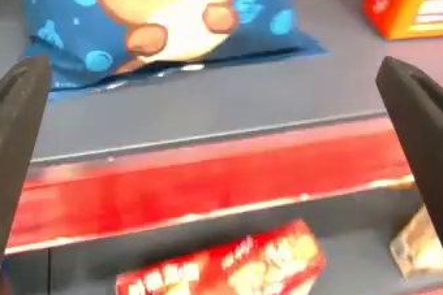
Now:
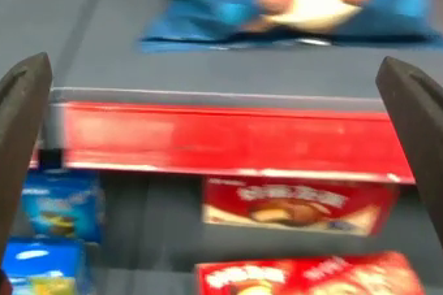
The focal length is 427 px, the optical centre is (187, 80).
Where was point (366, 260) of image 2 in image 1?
[274, 234]
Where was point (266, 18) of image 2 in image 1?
[139, 59]
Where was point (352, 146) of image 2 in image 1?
[242, 178]
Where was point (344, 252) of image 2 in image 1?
[256, 229]
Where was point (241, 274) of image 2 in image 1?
[158, 280]
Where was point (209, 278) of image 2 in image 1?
[130, 290]
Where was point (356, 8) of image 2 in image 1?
[227, 36]
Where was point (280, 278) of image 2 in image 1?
[196, 275]
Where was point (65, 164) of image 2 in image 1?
out of view
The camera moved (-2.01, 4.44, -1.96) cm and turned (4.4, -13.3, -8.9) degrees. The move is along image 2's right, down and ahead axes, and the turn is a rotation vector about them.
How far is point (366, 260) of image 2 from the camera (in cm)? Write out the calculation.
In image 1: (274, 234)
Lens distortion: small
Corrected for the turn = (274, 234) rotated by (-4.4, 13.3, 8.9) degrees = (358, 307)
Shift in y = 307 − 260 = 47 px
Pixels from centre = 307 − 80 = 227 px
Depth = (focal length × move down − pixels from centre × move ahead) / shift = (427 × 4.44 − 227 × (-1.96)) / 47 = (1895.88 − (-444.92)) / 47 = 2340.8 / 47 = 49.8 cm
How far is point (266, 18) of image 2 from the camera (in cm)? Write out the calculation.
In image 1: (139, 59)
Lens distortion: small
Corrected for the turn = (139, 59) rotated by (-4.4, 13.3, 8.9) degrees = (239, 92)
Shift in y = 92 − 18 = 74 px
Pixels from centre = 92 − 80 = 12 px
Depth = (focal length × move down − pixels from centre × move ahead) / shift = (427 × 4.44 − 12 × (-1.96)) / 74 = (1895.88 − (-23.52)) / 74 = 1919.4 / 74 = 25.9 cm
